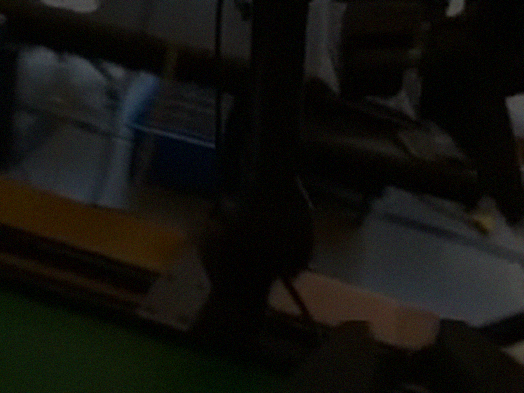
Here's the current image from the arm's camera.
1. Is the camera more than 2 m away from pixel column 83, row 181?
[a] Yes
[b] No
[a]
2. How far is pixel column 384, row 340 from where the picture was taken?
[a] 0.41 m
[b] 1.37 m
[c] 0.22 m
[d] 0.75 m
[d]
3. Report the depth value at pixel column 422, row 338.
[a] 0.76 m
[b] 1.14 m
[a]
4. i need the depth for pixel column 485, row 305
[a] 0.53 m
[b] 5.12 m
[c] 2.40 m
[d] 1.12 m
[c]
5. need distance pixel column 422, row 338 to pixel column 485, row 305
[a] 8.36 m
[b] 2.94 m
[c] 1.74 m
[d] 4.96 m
[c]
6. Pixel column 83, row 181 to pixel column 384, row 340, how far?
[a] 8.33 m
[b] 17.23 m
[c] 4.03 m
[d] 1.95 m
[d]
